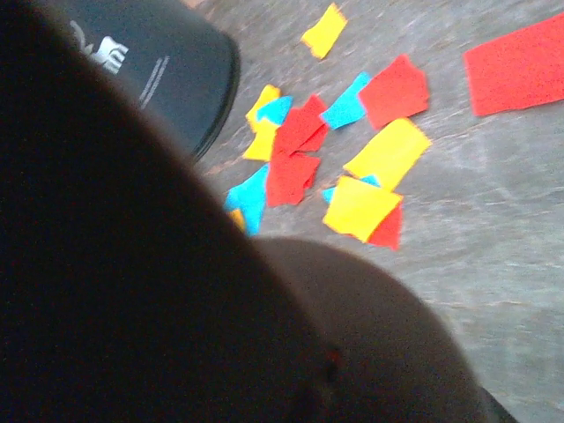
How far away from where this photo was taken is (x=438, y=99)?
0.266 meters

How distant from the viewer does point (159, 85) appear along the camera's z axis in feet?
1.215

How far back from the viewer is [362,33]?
1.089ft

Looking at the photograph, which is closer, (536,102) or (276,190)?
(536,102)

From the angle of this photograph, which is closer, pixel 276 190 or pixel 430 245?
pixel 430 245

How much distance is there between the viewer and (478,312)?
21.3 cm

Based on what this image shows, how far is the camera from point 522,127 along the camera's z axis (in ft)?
0.736

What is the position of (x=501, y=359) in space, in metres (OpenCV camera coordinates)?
(0.127, 0.089, 0.200)

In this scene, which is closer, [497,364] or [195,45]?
[497,364]

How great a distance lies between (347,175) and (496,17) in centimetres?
16.0

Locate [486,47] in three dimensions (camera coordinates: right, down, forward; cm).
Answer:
(14.9, -12.0, 25.3)

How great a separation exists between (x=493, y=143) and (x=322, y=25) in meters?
0.229

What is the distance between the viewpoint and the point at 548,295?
19.4 cm

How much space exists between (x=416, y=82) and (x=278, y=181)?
15.4cm

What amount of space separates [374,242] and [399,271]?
30mm

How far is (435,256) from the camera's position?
238 millimetres

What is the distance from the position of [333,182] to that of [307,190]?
29 millimetres

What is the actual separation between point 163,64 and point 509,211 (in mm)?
348

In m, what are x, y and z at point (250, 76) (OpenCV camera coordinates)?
(-0.043, -0.165, 0.428)

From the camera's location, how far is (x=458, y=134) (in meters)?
0.249

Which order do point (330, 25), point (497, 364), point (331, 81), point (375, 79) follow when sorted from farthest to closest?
point (330, 25) → point (331, 81) → point (375, 79) → point (497, 364)

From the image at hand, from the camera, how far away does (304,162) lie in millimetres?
333

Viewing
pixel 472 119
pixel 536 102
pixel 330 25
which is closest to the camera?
pixel 536 102
